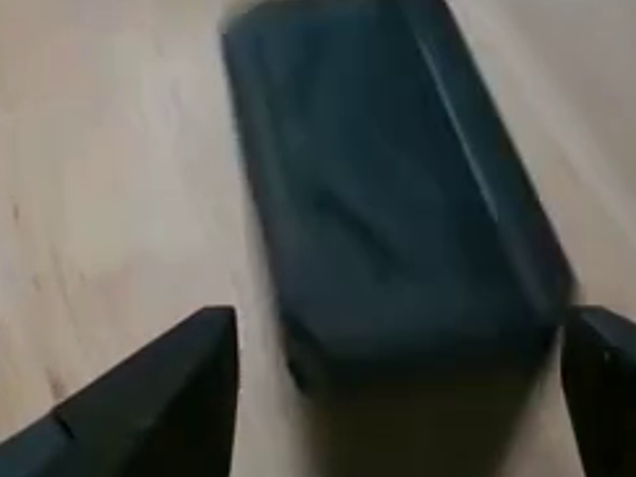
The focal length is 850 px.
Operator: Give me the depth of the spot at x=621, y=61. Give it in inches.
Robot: Approximately 8.6 inches.
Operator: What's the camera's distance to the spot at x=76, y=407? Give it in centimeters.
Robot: 7.5 centimeters.
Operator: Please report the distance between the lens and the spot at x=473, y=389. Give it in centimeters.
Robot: Around 8.9 centimeters.
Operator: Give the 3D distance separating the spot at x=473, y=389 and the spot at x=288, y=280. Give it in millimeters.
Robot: I get 23 millimeters.
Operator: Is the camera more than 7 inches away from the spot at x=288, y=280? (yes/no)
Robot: no
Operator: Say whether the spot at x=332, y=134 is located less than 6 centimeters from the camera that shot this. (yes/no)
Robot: no
